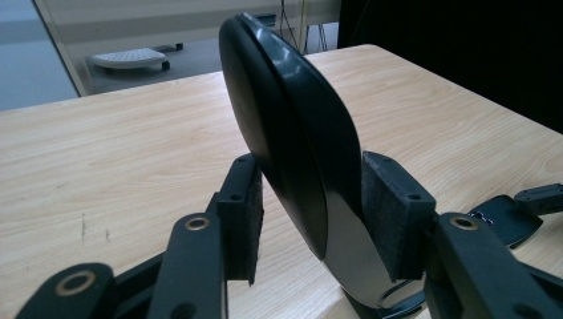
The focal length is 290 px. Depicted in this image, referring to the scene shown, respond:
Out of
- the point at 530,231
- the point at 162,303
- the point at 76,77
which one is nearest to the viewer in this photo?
the point at 162,303

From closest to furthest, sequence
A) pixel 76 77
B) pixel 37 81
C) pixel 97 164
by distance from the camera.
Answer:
pixel 97 164 → pixel 37 81 → pixel 76 77

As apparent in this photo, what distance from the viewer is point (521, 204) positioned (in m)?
0.294

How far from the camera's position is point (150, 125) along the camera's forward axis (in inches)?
16.23

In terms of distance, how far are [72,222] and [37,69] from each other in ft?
3.897

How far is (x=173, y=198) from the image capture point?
0.315m

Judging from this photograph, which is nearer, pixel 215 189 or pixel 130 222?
pixel 130 222

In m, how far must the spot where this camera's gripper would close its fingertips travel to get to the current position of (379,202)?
0.035

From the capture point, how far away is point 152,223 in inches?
11.38

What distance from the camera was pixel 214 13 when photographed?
1.401 m

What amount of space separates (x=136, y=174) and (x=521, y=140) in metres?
0.543

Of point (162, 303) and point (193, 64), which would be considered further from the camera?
point (193, 64)

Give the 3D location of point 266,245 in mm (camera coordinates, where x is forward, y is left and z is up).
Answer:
(277, 14, -84)

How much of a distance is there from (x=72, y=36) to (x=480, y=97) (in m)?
1.413

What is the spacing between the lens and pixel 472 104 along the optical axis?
0.507m

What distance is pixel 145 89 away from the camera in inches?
19.11

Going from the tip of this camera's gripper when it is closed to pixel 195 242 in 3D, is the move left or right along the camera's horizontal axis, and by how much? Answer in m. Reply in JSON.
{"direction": "left", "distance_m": 0.029}

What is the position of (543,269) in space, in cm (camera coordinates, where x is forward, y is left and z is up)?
(27.2, -25.0, -10.5)

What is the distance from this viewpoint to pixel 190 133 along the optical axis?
40.3 cm

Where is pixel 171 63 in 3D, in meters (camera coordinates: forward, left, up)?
(1.891, 0.717, 0.628)

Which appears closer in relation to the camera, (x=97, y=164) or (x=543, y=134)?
(x=97, y=164)

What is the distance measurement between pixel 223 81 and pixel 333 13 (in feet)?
4.727

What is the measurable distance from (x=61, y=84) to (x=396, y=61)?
1.297 metres

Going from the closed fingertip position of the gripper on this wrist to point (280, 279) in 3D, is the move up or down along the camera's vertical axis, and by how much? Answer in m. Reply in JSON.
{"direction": "down", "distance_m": 0.100}

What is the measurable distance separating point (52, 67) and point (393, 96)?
1302mm

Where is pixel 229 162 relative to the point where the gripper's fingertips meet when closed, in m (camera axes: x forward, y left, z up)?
(0.250, 0.075, 0.001)

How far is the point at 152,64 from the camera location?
174.5 cm
